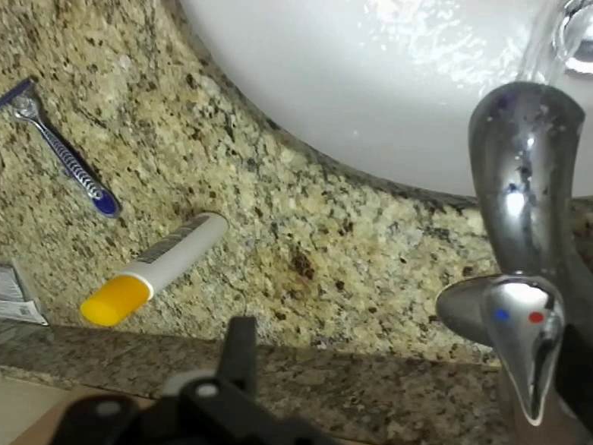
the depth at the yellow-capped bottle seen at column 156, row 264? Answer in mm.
Looks like 356 millimeters.
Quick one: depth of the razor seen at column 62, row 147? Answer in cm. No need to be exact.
45 centimeters.
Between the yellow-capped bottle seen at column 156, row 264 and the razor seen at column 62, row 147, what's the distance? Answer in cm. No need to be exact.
About 17 centimeters apart.
